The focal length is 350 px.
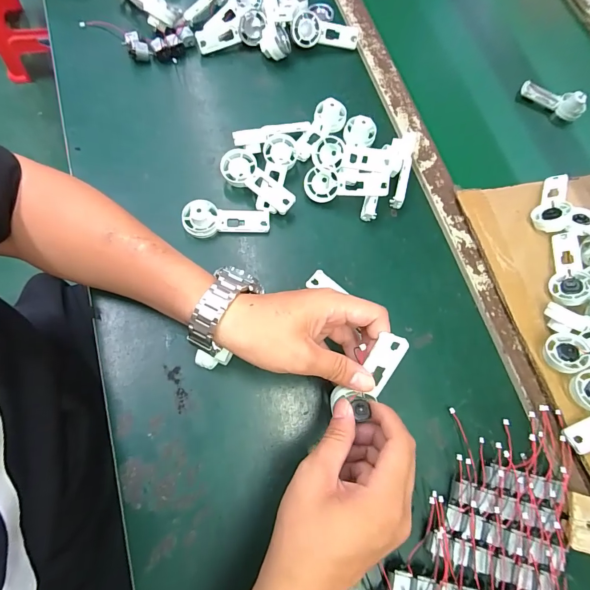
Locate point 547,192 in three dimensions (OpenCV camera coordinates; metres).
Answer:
(0.318, -0.129, 0.446)

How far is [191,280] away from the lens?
0.281 m

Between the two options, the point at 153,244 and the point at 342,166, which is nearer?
the point at 153,244

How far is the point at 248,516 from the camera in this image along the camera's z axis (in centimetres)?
31.4

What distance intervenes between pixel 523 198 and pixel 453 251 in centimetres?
12.8

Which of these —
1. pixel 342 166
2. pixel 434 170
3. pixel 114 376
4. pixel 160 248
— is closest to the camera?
pixel 160 248

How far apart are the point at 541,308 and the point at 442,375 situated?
140mm

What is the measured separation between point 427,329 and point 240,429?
8.69 inches

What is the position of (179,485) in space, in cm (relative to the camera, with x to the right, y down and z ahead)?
(-10.3, 16.9, 31.6)

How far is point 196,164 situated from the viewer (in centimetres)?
42.5

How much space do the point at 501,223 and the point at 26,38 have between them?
60.47 inches

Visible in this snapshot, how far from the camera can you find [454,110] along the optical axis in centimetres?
59.2

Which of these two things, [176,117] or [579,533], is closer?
[579,533]

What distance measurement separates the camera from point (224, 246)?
0.401 m

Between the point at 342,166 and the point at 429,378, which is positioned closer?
the point at 429,378

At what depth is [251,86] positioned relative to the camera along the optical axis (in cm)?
46.9

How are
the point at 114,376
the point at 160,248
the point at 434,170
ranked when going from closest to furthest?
the point at 160,248 → the point at 114,376 → the point at 434,170

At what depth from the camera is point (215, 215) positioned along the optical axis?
1.287ft

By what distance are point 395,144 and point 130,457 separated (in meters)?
0.436

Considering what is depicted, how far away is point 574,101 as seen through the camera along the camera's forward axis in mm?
519

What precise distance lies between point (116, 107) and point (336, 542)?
0.500 m

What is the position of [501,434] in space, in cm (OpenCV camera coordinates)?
(20.6, 13.9, 35.3)

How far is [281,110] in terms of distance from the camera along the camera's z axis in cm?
46.0
